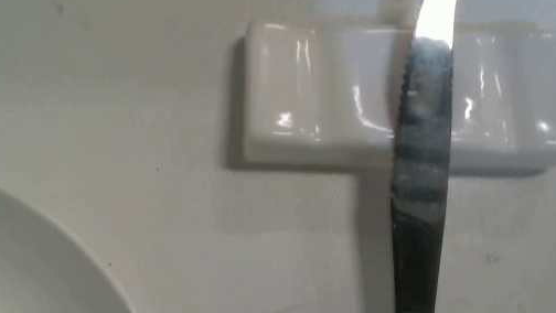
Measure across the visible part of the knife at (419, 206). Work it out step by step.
Physical span ≈ 1.7 cm
Edges: (391, 204), (445, 209)
Span in pixels = sqrt((445 - 391)^2 + (209 - 204)^2) = 54 px
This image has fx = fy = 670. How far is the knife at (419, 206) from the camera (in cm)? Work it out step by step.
Depth = focal length * physical span / span in pixels = 670 * 1.7 / 54 = 21.1 cm
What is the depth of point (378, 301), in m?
0.209
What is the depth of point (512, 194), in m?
0.221
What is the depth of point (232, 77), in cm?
21.5
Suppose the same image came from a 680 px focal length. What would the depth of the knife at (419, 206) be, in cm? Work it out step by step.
Depth = focal length * physical span / span in pixels = 680 * 1.7 / 54 = 21.4 cm
